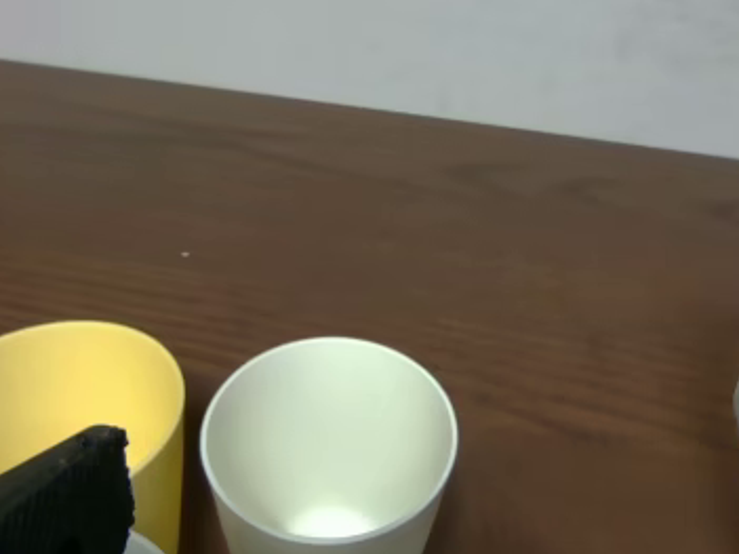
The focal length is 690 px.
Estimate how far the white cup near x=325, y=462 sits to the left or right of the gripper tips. 0.041m to the left, approximately.
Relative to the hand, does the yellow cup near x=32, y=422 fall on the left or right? I'm going with left.
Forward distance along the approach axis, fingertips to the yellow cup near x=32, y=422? 0.111m more.
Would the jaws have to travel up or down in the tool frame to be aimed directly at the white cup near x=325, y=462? You'd move down.
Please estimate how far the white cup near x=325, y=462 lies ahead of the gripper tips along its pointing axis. Approx. 0.119m.
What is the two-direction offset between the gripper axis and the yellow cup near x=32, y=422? Go 0.140m to the left and 0.095m down.
